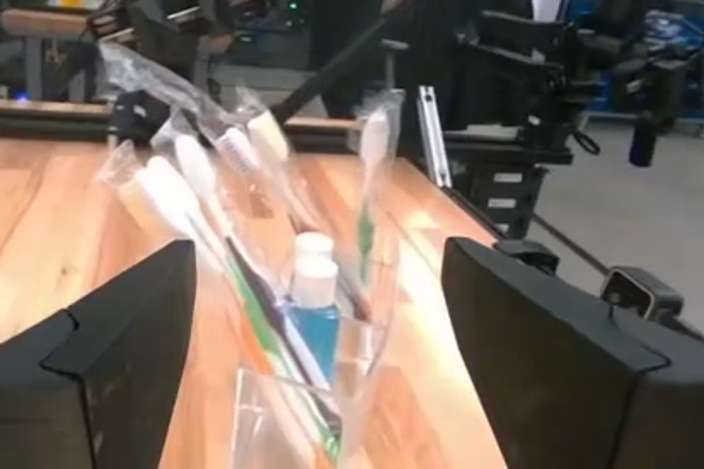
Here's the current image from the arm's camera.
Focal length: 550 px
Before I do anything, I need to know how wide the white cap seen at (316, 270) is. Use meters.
About 0.025m.

